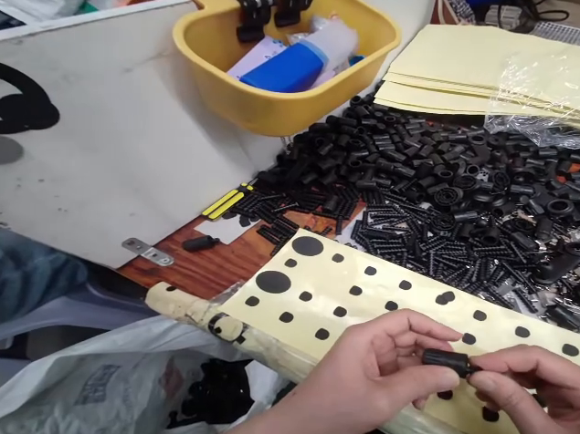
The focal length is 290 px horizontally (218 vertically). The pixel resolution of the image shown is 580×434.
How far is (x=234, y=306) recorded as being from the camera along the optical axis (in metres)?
0.320

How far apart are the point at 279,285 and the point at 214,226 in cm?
14.3

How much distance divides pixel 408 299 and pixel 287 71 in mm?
298

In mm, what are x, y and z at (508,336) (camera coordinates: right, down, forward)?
(207, 155, 231)

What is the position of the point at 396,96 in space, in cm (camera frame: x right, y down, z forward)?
(19.3, -29.6, 50.6)

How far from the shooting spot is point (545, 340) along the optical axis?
215 mm

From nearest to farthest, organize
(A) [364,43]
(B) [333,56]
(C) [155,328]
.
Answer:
(B) [333,56]
(A) [364,43]
(C) [155,328]

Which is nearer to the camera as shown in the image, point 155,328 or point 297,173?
point 297,173

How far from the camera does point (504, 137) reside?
0.414 meters

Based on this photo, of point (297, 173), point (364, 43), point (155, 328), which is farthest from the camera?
point (155, 328)

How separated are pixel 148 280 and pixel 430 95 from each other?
0.554m

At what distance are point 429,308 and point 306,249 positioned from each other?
16.1cm

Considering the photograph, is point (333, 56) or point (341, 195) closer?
point (333, 56)

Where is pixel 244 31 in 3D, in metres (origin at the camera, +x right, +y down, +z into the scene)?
(-0.037, -0.230, 0.298)

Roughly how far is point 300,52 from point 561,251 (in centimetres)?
38.0

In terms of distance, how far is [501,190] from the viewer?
33.4 centimetres

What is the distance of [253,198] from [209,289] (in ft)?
0.536

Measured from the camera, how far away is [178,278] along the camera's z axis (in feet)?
1.224

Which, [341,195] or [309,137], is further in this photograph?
[309,137]

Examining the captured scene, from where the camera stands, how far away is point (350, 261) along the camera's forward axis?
1.048ft

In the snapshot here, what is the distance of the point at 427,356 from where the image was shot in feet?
0.586

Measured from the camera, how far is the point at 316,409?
0.531 ft

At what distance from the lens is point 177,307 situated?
336mm
